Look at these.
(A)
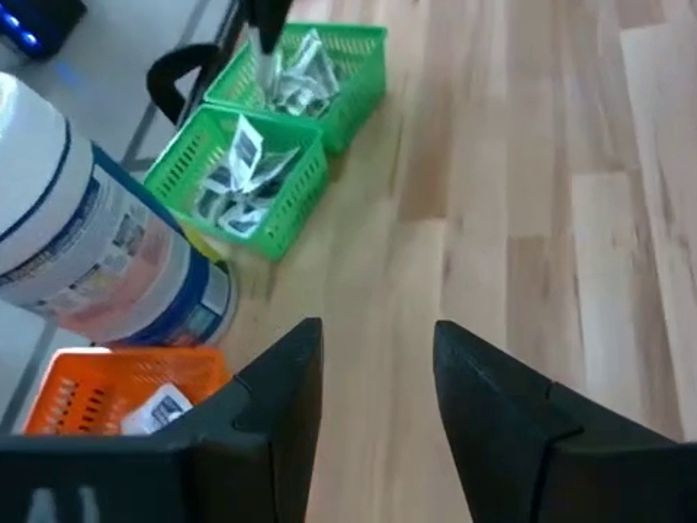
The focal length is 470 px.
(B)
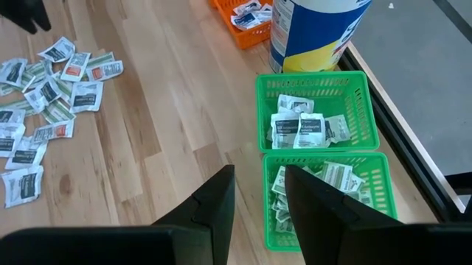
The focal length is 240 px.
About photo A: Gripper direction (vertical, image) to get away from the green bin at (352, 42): down.
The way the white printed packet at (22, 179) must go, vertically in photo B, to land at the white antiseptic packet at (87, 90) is up.
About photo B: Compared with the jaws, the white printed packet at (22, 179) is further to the left in the image.
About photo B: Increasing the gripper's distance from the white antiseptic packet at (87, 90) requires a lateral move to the right.
